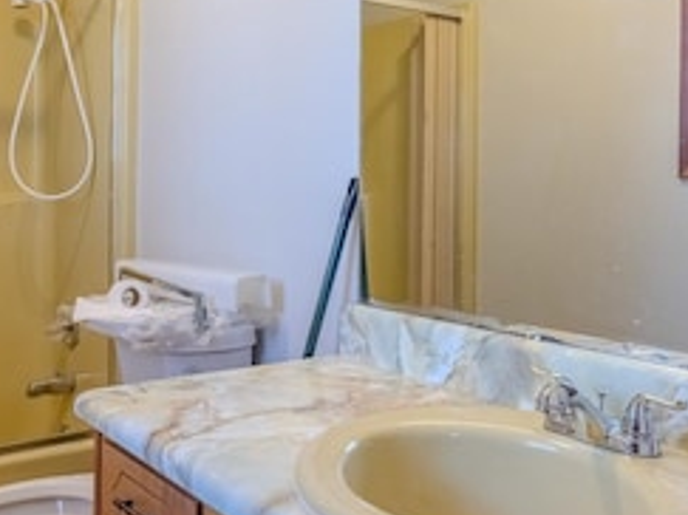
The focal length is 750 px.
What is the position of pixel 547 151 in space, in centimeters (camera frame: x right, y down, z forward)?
(33, -18, 124)

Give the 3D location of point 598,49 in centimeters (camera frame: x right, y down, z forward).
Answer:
(39, -32, 116)

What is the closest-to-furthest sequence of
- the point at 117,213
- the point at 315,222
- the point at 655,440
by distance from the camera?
1. the point at 655,440
2. the point at 315,222
3. the point at 117,213

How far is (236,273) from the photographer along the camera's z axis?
5.89ft

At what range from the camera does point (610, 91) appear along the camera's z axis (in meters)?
1.15

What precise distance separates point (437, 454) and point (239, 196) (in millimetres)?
971

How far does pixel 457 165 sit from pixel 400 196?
13 centimetres

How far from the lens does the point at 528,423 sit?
1.07 meters

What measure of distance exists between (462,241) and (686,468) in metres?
0.55

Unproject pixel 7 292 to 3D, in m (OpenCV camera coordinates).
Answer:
(-1.18, 0.12, 2.58)

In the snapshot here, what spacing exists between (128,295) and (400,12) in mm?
972

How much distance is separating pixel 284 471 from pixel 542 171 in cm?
66

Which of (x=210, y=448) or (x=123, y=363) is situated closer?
(x=210, y=448)

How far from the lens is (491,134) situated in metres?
1.32

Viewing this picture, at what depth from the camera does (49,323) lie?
8.59 feet

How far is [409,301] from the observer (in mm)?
1450

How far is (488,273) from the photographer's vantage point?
131 cm

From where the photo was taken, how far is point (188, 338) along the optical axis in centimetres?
172

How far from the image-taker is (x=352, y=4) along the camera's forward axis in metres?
1.49

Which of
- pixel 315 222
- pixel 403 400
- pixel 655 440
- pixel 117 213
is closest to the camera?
pixel 655 440

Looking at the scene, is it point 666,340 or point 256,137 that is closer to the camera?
point 666,340

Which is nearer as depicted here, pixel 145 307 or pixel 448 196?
pixel 448 196

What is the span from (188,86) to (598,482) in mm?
1512
